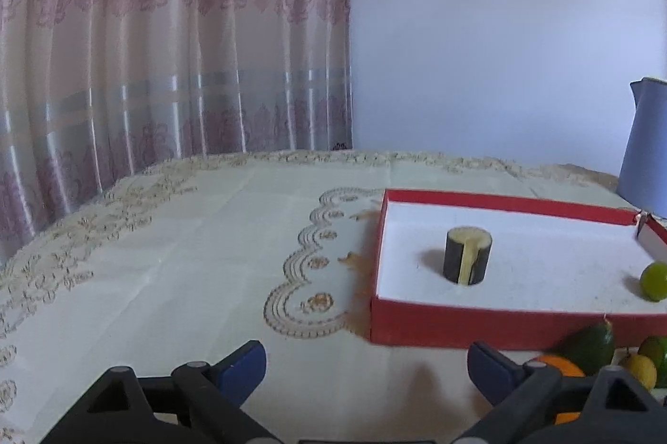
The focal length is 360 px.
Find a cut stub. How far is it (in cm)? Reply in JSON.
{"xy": [468, 255], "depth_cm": 24.8}
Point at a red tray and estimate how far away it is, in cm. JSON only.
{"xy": [544, 326], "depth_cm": 18.7}
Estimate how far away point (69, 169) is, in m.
0.523
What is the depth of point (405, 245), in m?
0.316
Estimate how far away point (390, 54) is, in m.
1.130
